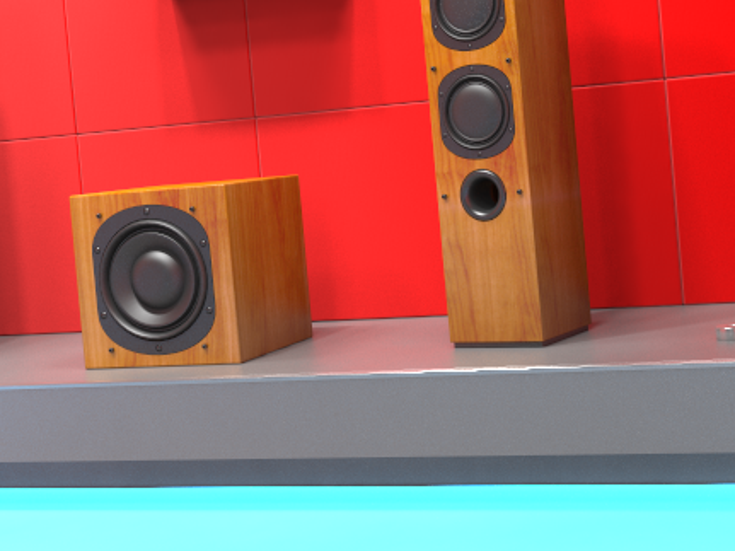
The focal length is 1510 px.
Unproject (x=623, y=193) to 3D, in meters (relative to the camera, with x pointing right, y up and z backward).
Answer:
(0.57, 0.18, -3.33)

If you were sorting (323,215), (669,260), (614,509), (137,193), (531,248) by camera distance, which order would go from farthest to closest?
1. (323,215)
2. (669,260)
3. (137,193)
4. (531,248)
5. (614,509)

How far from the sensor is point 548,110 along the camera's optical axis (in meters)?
2.92

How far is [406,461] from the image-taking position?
2.96 meters

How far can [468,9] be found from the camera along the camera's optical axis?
9.38 ft

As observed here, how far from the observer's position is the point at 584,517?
102 inches

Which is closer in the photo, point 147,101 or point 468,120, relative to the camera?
point 468,120

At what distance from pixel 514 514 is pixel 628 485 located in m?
0.26

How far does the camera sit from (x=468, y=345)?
2967 mm

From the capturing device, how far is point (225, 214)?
3018mm

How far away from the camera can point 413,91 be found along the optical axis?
349cm

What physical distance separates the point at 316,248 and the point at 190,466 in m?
0.71

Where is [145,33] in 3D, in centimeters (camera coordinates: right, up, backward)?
(-55, 60, -374)

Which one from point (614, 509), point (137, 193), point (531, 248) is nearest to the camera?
point (614, 509)

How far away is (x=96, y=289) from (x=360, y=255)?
27.4 inches

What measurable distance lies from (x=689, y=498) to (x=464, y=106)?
2.77 feet

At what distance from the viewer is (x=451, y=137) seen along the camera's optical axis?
2.92 metres

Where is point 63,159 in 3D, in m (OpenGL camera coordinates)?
(-0.76, 0.30, -3.86)

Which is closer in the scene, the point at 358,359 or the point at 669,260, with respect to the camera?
the point at 358,359

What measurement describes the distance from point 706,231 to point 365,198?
807 mm

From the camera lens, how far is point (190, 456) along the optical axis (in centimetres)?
290

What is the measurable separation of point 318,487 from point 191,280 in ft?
1.58

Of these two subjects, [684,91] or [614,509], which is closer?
[614,509]
